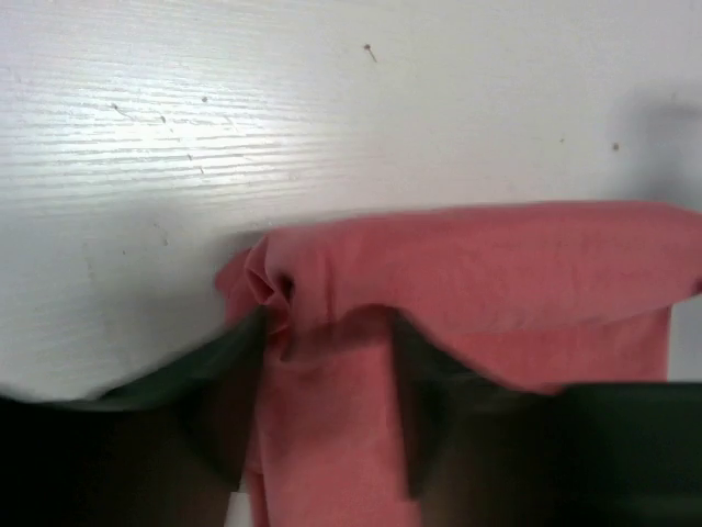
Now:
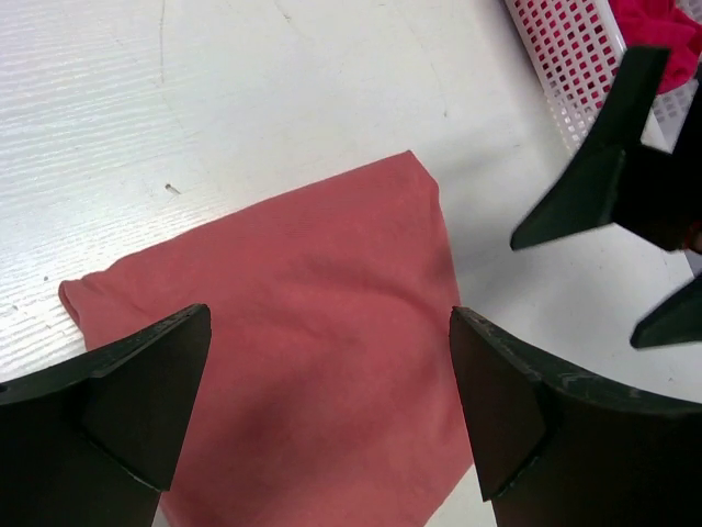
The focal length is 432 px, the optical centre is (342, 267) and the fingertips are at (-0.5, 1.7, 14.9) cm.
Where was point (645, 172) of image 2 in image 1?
out of view
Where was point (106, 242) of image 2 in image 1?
[280, 84]
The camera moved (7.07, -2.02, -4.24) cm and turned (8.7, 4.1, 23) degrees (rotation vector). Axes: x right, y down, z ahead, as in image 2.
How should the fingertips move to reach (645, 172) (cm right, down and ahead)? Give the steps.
In image 1: out of view, so can't triangulate
Estimated depth ≈ 24.0 cm
Right of the camera ≈ 17.1 cm
Down from the camera ≈ -5.3 cm
From the fingertips = (right, down, depth) − fingertips = (17.1, -5.3, 24.0) − (-0.5, 1.7, 14.9) = (17.6, -7.0, 9.1) cm
Between the fingers? no
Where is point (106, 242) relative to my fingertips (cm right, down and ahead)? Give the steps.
In image 1: (280, 84)
Lens distortion: small
Without the rotation = (280, 84) rotated by (-8.7, -4.1, -23) degrees = (200, 196)
Disparity in x = 200 − 106 = 94 px
Pixels from centre = 200 − 342 = -142 px
Depth = (focal length × move right − pixels from centre × move ahead) / disparity = (432 × 7.07 − (-142) × (-4.24)) / 94 = (3054.24 − 602.08) / 94 = 2452.16 / 94 = 26.1 cm
Right of the camera ≈ -14.4 cm
Down from the camera ≈ -1.6 cm
From the fingertips = (right, down, depth) − fingertips = (-14.4, -1.6, 26.1) − (-0.5, 1.7, 14.9) = (-13.9, -3.3, 11.2) cm
Between the fingers? no
